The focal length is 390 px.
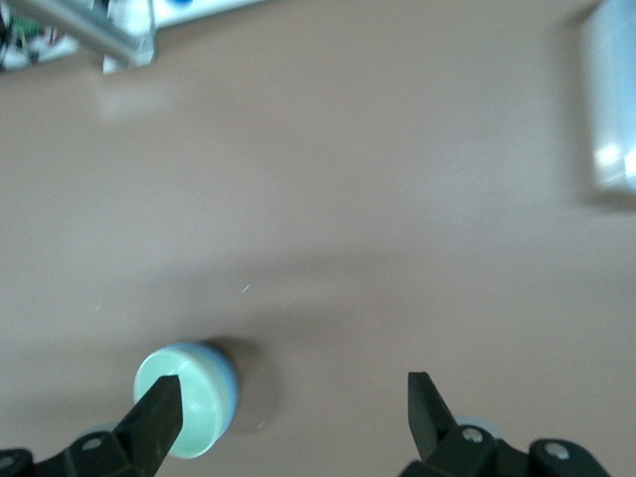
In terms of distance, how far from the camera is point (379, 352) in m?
0.477

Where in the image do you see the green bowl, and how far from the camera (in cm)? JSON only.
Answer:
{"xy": [203, 405], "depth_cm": 48.9}

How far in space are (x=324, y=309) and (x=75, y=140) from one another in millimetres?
446

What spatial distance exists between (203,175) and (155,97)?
0.431 ft

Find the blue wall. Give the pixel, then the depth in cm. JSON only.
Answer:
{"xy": [227, 382], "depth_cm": 48.3}

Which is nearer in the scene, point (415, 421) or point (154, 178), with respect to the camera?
point (415, 421)

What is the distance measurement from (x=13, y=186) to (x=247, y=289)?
1.384 ft

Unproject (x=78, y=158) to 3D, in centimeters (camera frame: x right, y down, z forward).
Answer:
(-36.1, -12.1, 56.7)

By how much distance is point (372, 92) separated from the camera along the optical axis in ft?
1.524

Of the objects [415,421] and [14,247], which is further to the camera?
[14,247]

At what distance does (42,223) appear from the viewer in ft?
1.930

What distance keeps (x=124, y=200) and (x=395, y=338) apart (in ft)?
1.382

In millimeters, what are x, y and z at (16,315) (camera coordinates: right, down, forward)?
(-487, 121, 609)

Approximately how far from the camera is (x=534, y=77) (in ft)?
1.385

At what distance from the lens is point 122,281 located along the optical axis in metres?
0.559

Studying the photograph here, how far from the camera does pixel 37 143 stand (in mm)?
583

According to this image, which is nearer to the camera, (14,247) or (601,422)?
(601,422)

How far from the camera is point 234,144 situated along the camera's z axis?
1.670 feet

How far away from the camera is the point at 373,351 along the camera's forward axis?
479mm
